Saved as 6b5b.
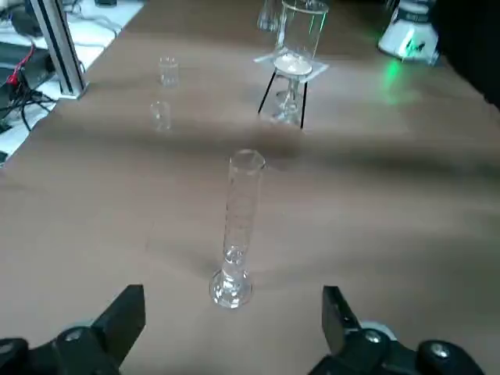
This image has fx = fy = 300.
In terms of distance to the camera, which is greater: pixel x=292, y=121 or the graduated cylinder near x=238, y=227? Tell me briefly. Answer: Probably pixel x=292, y=121.
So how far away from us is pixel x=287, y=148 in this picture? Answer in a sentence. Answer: Its depth is about 26 inches.
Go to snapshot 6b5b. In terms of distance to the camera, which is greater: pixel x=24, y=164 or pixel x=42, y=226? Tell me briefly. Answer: Pixel x=24, y=164, I'd say.
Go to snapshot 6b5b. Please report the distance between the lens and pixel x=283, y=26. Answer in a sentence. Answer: It's roughly 24 inches from the lens.
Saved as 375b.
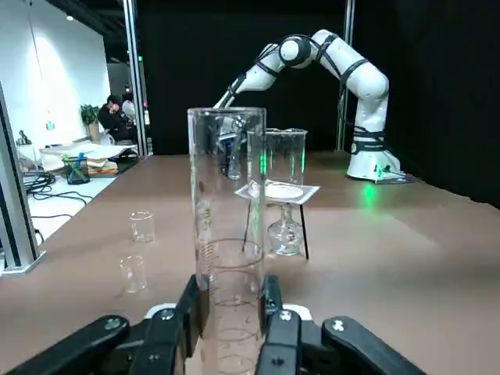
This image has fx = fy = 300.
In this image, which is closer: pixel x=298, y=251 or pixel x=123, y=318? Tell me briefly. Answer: Looks like pixel x=123, y=318.
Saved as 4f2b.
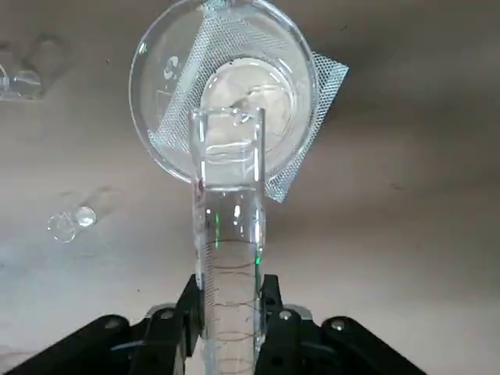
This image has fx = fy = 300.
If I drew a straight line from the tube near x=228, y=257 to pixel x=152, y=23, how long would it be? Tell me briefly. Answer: Close to 14 inches.
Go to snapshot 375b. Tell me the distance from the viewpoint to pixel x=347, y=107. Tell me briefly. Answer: Looks like 68 inches.
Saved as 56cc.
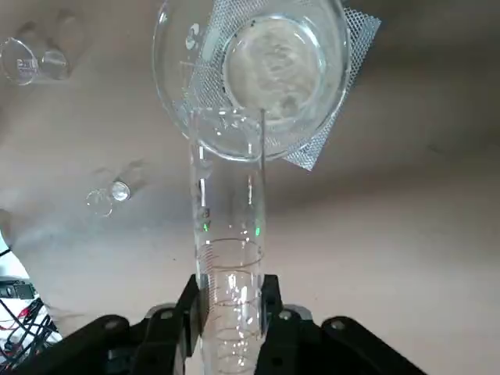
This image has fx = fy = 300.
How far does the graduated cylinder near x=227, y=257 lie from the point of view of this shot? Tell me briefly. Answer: Estimated at 5 inches.
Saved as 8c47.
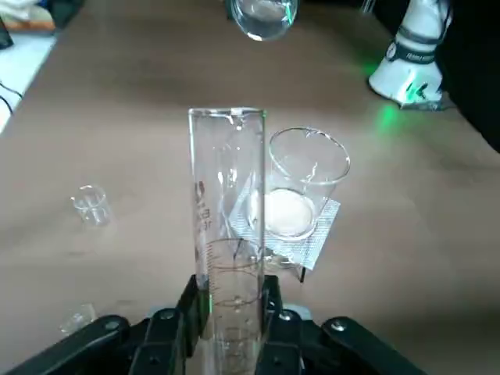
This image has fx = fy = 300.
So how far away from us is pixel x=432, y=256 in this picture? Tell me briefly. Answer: Maybe 22 inches.
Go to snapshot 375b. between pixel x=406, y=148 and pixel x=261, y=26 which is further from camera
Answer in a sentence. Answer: It would be pixel x=261, y=26.
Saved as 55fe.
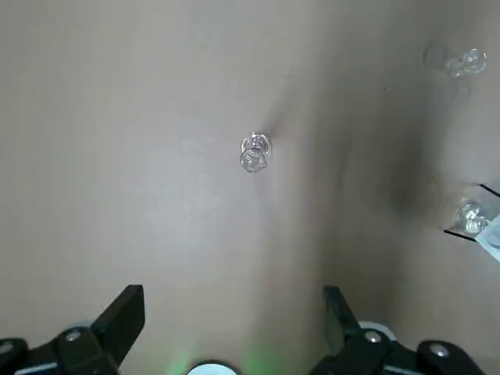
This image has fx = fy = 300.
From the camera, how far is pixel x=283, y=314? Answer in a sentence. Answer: The camera is 27 inches from pixel x=283, y=314.
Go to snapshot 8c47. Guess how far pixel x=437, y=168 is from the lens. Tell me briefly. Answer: Close to 29 inches.
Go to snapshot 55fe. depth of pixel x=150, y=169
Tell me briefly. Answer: Around 24 inches.
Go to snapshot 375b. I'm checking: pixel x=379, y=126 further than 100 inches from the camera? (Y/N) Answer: N
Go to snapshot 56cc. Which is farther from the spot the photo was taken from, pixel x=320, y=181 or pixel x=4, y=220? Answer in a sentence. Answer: Pixel x=4, y=220 is deeper.
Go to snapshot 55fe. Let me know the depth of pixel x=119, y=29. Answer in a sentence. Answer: I'd say 22 inches.
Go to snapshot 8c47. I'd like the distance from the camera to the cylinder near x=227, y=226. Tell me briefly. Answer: Approximately 5 inches.
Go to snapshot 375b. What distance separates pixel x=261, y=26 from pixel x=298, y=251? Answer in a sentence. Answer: It's about 54 inches.
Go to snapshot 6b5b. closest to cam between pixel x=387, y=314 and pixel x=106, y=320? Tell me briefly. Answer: pixel x=106, y=320
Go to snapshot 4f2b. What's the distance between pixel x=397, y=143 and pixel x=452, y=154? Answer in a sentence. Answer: My estimate is 3 inches.
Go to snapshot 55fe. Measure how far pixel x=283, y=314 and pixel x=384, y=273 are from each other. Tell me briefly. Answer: approx 9 inches
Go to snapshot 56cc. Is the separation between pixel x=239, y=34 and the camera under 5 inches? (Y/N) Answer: N
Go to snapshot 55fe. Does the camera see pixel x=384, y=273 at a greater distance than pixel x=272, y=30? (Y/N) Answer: Y
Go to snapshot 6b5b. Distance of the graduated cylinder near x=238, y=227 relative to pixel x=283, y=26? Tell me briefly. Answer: Around 19 inches.
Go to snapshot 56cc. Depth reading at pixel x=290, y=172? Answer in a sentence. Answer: It's 16 inches away.
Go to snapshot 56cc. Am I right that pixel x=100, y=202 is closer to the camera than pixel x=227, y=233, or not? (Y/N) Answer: N
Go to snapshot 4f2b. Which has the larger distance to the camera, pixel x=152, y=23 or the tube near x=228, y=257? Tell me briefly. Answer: Farther: pixel x=152, y=23
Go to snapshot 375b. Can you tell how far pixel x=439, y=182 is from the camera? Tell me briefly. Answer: Approximately 42 inches.
